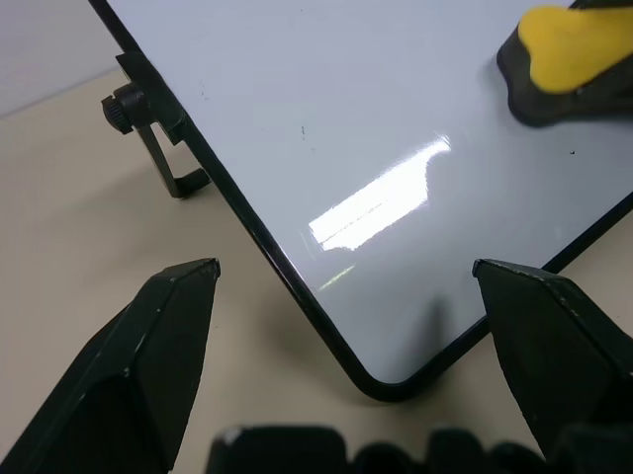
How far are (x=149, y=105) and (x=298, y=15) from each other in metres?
0.064

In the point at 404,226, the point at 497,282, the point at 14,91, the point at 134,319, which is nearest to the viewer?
the point at 134,319

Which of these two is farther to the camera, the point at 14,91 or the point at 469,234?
the point at 14,91

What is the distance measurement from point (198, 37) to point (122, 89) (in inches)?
1.32

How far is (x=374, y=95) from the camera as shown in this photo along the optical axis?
134 millimetres

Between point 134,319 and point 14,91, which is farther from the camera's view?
point 14,91

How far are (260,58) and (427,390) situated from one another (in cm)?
12.4

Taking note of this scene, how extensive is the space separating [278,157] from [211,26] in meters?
0.057

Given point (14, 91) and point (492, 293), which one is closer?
point (492, 293)

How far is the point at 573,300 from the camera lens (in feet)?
0.230

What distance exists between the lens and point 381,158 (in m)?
0.128

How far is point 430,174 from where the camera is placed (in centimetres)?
12.8

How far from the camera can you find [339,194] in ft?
0.403

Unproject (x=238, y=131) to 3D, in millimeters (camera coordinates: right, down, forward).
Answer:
(-25, -36, 125)

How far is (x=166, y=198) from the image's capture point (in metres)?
0.224

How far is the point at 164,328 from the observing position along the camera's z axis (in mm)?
69

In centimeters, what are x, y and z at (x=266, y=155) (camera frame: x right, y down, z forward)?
(-1.6, -2.8, 12.4)

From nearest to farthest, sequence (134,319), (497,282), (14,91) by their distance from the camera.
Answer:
(134,319) → (497,282) → (14,91)

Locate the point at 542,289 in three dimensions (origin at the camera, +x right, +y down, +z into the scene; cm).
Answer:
(4.4, 0.9, 7.4)

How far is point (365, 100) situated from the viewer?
0.133 meters

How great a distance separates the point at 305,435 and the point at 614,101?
0.151 m

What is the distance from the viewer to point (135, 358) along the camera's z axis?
6.1cm
